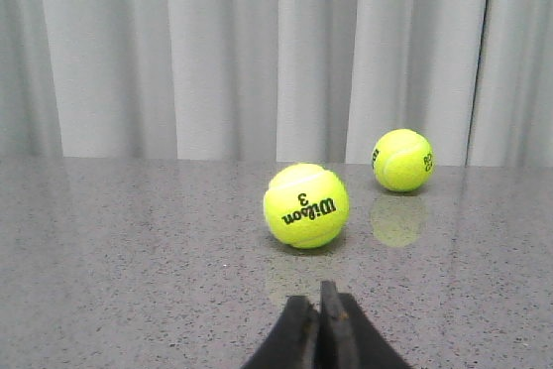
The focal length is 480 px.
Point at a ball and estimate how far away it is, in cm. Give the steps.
Pixel: (304, 203)
Endpoints: (263, 205), (348, 205)
Apparent size = 348 − 263 = 85 px
Real size ≈ 6.7 cm
Depth = focal length × real size ÷ apparent size = 480 × 6.7 ÷ 85 = 37.8 cm
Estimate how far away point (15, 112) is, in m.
0.656
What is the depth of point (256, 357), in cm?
8.8
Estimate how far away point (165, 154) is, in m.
0.675
